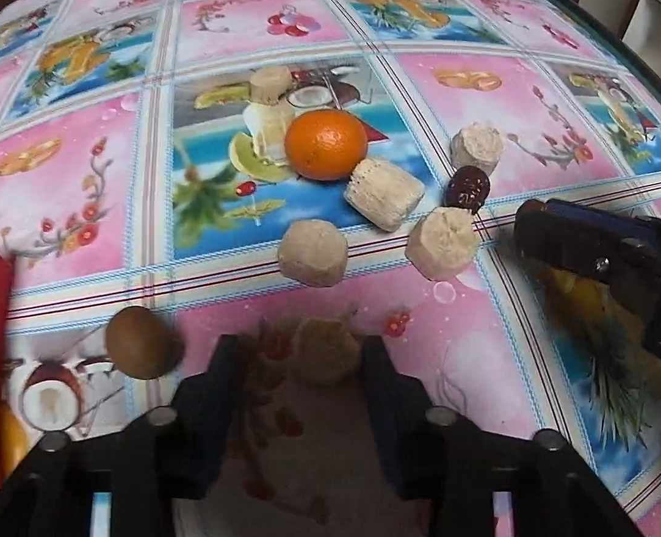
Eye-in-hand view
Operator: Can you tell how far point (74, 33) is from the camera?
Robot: About 24.7 cm.
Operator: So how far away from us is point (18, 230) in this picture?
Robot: About 14.6 cm.
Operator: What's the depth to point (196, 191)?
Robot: About 16.2 cm.
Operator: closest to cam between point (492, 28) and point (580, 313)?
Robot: Point (580, 313).
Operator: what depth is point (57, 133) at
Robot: About 17.9 cm.
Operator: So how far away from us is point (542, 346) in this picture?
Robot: About 13.6 cm.
